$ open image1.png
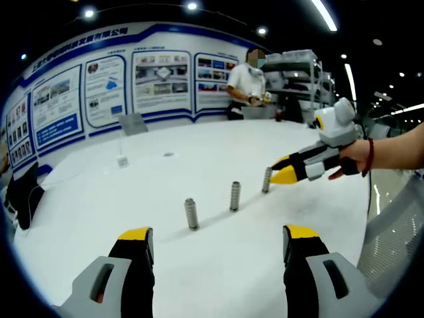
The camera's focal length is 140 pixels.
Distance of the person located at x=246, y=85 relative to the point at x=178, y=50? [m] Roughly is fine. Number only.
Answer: 1.3
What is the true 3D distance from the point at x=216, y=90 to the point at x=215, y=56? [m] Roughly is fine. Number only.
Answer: 0.7
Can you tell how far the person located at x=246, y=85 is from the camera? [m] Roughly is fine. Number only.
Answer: 1.5
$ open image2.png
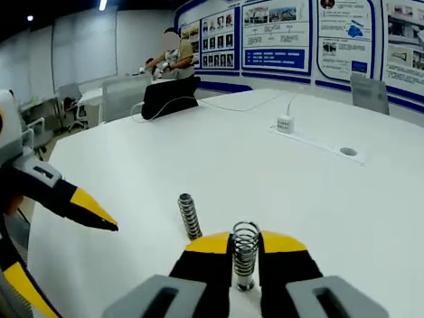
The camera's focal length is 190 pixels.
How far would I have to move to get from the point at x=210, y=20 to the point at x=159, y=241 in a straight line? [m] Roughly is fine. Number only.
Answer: 3.8
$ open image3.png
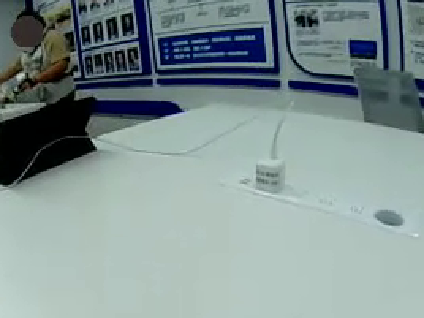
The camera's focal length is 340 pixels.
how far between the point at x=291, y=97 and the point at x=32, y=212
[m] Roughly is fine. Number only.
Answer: 2.1
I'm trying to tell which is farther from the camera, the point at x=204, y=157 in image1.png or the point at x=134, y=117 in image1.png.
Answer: point at x=134, y=117 in image1.png
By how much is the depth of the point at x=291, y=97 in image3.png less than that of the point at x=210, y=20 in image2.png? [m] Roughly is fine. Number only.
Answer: 0.6
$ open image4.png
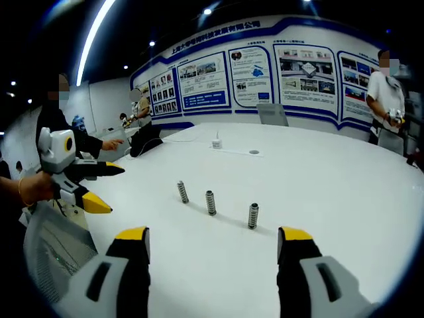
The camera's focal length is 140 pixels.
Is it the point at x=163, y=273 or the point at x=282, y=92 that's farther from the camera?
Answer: point at x=282, y=92
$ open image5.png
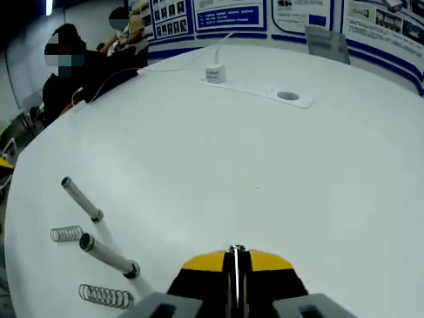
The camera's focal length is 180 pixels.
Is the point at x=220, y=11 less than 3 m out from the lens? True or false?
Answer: True
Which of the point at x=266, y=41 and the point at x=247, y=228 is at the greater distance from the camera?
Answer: point at x=266, y=41
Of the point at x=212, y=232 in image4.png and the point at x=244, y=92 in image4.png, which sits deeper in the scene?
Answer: point at x=244, y=92 in image4.png
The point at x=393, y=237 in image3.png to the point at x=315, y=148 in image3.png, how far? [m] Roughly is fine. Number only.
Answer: 0.3
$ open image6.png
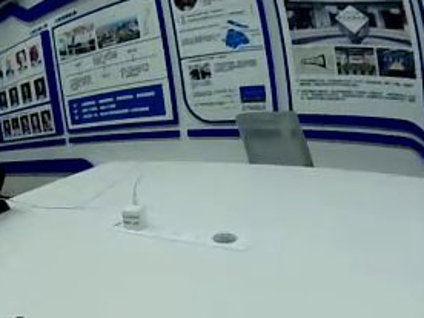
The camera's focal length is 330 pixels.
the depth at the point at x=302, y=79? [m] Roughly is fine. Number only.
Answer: 2.1
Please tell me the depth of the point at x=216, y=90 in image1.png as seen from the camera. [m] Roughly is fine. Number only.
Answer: 2.3
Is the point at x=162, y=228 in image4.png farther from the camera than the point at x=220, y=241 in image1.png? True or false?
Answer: True
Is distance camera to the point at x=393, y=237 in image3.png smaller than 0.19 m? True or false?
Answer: False
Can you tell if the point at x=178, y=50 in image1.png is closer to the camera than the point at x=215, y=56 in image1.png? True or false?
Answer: True
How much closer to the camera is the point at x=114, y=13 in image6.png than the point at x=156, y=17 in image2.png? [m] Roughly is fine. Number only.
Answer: 1.3
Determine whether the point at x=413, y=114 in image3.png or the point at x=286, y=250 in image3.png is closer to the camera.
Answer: point at x=286, y=250 in image3.png
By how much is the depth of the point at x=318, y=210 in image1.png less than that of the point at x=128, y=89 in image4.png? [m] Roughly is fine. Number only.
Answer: 3.5
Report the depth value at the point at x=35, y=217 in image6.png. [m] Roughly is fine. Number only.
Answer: 0.6
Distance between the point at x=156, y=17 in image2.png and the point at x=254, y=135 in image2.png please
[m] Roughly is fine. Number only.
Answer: 5.0
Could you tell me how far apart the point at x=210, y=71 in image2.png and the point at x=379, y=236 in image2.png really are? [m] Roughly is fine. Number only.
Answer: 3.7
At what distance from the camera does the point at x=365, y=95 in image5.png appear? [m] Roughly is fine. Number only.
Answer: 0.3
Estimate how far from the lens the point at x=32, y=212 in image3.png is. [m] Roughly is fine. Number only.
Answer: 0.4
